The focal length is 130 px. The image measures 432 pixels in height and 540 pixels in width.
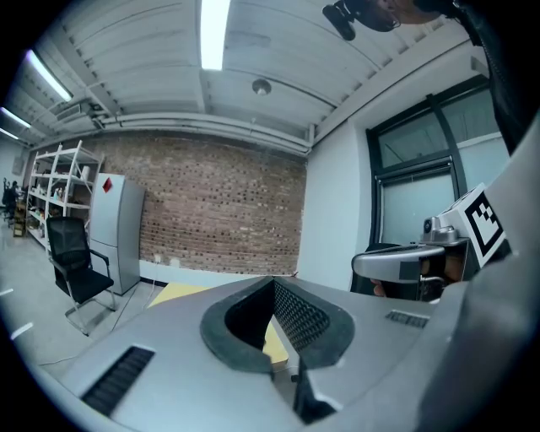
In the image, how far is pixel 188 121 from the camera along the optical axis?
140.0cm

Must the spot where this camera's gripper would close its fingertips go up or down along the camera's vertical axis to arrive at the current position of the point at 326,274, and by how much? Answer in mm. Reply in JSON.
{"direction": "down", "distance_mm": 717}

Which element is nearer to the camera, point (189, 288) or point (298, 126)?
point (189, 288)

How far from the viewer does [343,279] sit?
1190 millimetres

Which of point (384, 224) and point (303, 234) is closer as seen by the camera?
point (384, 224)

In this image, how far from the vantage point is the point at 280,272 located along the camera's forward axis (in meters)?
2.067

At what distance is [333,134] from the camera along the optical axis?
63.68 inches

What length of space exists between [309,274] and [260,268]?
77.6cm

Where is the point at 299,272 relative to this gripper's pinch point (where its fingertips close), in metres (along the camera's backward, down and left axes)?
(-1.952, 0.969, -0.459)

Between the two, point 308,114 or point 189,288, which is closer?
point 189,288

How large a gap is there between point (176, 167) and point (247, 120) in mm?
1366

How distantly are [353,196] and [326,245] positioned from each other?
72.2 centimetres

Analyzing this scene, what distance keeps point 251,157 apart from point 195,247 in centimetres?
165.5

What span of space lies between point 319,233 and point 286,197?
31.63 inches

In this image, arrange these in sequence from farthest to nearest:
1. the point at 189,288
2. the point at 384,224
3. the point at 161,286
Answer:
the point at 161,286 > the point at 384,224 > the point at 189,288

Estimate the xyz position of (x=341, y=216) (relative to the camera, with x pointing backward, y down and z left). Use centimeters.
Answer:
(-139.1, 3.0, -81.3)

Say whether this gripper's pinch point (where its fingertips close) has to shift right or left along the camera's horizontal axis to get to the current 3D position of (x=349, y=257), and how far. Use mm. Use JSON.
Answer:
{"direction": "right", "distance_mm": 803}

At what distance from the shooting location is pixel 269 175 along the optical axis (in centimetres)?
206.4

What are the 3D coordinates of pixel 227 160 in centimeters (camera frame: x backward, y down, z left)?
(-185.8, -83.8, 70.1)

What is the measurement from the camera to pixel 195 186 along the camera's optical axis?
5.592 feet

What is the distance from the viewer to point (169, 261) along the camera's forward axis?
1.538 meters

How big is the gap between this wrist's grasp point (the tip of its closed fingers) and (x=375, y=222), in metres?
1.561

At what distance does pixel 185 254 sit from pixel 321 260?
1954 millimetres

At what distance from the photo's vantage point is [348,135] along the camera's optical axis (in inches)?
52.96

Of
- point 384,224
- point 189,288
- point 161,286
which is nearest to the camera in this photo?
point 189,288

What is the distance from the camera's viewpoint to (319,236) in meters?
1.727

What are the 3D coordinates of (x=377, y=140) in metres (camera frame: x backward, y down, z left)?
(-1.311, -1.014, -1.453)
